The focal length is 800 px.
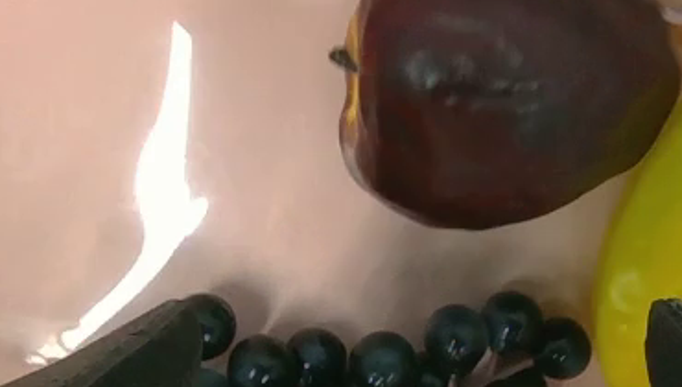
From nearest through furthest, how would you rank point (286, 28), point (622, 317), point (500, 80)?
point (500, 80) → point (622, 317) → point (286, 28)

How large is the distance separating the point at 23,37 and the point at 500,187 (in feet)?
0.478

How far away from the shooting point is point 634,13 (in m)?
0.186

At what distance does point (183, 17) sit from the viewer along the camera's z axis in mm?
237

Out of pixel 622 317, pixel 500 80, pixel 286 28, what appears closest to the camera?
pixel 500 80

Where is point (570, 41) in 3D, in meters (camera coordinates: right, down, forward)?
(0.052, -0.034, 0.176)

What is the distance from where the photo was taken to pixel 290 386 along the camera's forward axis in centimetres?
21.5

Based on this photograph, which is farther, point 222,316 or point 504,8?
point 222,316

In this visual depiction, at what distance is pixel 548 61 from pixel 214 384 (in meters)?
0.118

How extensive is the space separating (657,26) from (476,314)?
0.299 feet

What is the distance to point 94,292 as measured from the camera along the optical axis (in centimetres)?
24.0

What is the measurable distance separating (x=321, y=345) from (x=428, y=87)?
0.083 m

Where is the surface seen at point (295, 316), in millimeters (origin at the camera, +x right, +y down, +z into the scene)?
(-13, 36, 238)

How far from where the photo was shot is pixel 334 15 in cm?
23.5

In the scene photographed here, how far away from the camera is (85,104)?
0.239m

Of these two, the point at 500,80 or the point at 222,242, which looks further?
the point at 222,242

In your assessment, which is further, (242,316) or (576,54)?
(242,316)

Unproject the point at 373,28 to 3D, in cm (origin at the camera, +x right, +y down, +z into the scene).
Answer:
(0.8, -3.6, 17.6)

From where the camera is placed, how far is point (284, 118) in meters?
0.236

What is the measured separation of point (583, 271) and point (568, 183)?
0.061 meters

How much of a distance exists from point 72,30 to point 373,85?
4.13 inches

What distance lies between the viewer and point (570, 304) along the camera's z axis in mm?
235

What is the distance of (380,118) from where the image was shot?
0.179 meters
